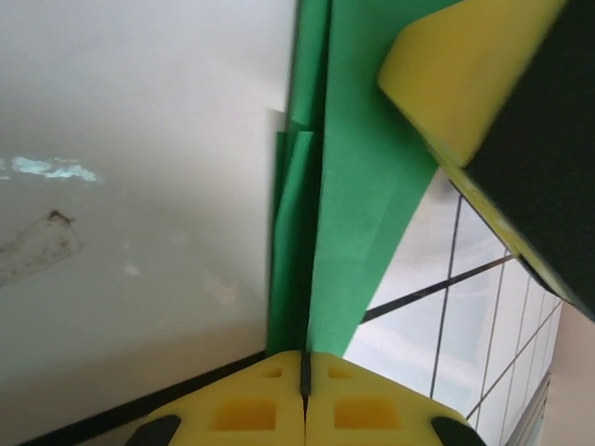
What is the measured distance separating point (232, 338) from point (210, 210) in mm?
29

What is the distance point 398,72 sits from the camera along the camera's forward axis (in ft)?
0.28

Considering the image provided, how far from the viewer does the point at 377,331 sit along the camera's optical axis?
135 mm

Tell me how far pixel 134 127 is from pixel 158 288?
27 millimetres

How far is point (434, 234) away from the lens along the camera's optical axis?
0.16 metres

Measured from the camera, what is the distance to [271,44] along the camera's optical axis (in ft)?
0.27

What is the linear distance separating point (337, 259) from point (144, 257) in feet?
0.17

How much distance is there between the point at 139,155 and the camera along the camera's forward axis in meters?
0.06

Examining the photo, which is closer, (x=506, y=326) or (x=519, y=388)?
(x=506, y=326)

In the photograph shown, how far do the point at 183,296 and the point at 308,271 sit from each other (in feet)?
0.11

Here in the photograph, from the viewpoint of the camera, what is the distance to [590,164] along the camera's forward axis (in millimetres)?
60

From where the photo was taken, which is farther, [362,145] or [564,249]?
[362,145]

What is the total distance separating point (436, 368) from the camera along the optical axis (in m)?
0.19

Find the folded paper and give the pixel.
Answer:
[352, 184]

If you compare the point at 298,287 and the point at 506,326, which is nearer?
the point at 298,287

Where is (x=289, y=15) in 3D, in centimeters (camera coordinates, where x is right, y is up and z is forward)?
(-0.2, 4.3, 8.3)

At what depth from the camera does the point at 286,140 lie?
0.288 feet

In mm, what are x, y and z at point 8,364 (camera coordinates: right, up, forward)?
(-40, -19, 54)
